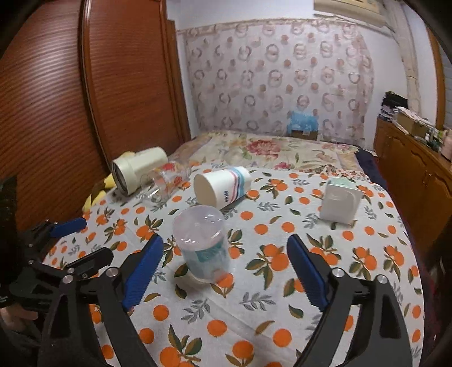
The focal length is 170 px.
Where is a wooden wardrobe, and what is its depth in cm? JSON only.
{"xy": [113, 98], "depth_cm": 73.2}
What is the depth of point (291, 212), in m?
0.277
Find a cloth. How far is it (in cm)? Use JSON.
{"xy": [258, 319], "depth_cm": 14.7}
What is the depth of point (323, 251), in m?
0.203
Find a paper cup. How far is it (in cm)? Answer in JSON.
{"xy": [217, 189], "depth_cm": 26.0}
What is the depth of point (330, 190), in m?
0.230
